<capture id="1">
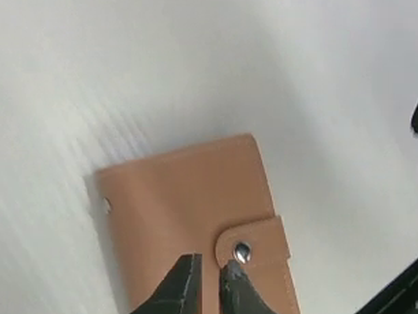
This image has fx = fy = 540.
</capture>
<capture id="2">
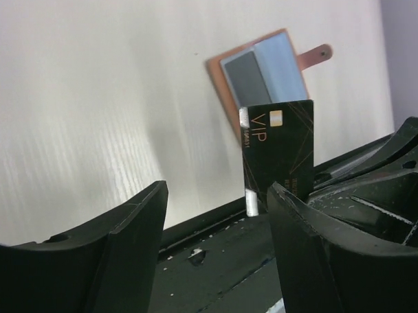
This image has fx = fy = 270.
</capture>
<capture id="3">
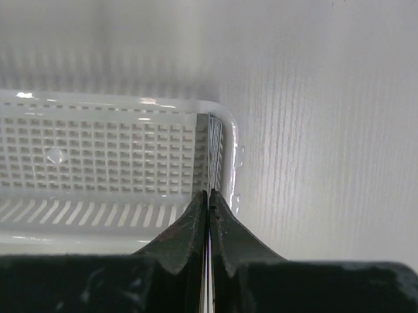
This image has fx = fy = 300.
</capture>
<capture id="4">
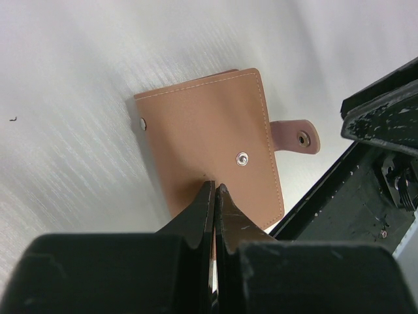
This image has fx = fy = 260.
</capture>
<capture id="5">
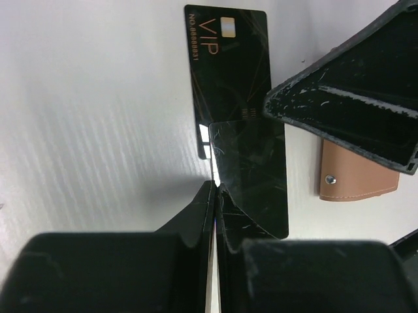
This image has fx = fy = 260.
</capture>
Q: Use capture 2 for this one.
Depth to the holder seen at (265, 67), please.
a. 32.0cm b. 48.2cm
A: a. 32.0cm
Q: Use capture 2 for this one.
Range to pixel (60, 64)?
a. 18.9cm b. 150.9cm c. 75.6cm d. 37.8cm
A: a. 18.9cm
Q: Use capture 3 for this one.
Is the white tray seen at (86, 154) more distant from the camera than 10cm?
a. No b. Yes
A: b. Yes
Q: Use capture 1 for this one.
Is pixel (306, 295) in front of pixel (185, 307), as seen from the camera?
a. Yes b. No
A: b. No
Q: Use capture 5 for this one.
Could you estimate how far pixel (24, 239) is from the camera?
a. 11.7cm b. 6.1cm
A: a. 11.7cm
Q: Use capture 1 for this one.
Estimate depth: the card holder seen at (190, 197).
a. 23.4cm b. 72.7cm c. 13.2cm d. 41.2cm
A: a. 23.4cm
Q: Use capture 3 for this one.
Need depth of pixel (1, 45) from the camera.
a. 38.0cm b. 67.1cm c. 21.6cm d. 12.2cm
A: c. 21.6cm
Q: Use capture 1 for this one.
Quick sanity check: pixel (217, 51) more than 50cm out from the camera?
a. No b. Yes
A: a. No
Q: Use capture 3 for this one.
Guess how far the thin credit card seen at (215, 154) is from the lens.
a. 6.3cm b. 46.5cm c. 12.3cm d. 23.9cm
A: d. 23.9cm
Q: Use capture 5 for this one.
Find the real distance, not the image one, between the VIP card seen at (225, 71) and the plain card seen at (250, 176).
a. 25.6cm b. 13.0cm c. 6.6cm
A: c. 6.6cm
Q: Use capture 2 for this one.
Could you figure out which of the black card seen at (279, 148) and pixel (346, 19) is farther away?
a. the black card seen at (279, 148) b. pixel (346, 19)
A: b. pixel (346, 19)
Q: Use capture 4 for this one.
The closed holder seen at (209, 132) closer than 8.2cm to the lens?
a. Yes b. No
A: b. No
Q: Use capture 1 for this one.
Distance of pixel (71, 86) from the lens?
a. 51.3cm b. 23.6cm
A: b. 23.6cm
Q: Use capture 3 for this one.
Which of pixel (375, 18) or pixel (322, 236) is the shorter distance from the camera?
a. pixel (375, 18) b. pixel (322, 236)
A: a. pixel (375, 18)
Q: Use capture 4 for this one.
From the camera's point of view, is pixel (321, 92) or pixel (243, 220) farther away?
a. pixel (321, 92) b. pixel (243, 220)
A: a. pixel (321, 92)
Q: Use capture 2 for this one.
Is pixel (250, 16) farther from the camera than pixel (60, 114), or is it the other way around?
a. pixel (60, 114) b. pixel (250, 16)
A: b. pixel (250, 16)
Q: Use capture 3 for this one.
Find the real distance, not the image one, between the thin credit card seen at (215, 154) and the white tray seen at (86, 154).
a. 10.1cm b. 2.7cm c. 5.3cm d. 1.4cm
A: a. 10.1cm
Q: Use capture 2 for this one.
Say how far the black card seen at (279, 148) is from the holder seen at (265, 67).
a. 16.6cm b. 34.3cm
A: a. 16.6cm
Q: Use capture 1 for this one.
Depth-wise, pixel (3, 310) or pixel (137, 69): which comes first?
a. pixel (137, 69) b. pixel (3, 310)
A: b. pixel (3, 310)
